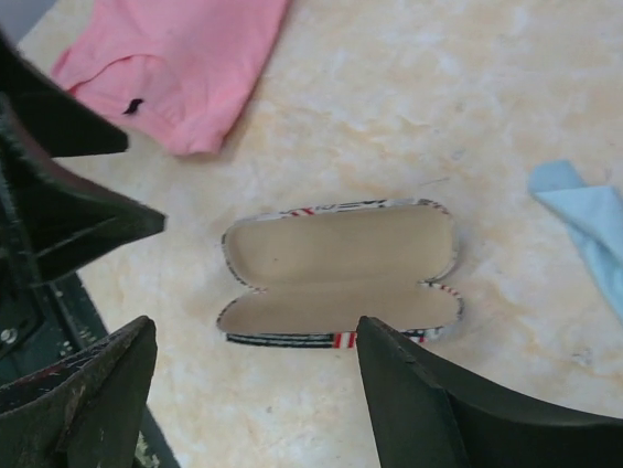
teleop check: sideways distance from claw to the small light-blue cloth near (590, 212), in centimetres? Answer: right: 19.3
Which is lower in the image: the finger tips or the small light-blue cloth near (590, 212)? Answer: the finger tips
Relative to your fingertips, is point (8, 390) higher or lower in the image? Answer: lower
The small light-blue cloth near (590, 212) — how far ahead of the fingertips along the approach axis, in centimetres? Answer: 10.5
